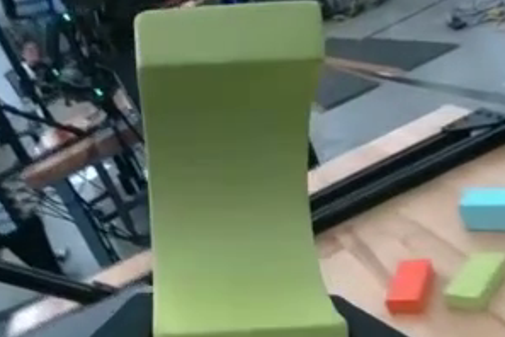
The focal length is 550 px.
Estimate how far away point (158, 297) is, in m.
0.09
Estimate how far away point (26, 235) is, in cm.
208.7
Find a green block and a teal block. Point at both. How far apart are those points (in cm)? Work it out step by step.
Green block: at (250, 327), depth ≈ 8.4 cm
Teal block: at (495, 208), depth ≈ 50.3 cm
Offset across the image ≈ 27.4 cm
Depth offset = 50.3 - 8.4 = 41.9 cm
Distance = sqrt(offset across the image^2 + depth offset^2) = sqrt(27.4^2 + 41.9^2) = 50.1 cm
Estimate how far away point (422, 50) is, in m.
3.97
